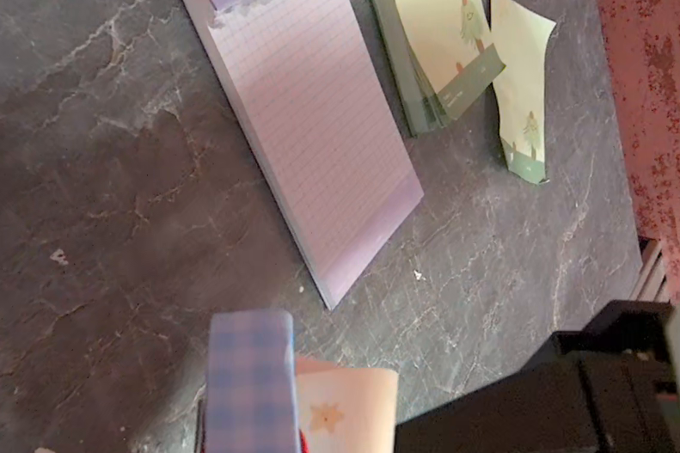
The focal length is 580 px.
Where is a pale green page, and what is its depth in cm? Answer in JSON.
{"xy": [523, 31], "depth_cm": 42.6}
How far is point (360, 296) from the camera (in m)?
0.287
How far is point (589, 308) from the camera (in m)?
0.500
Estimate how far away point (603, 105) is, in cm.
54.7
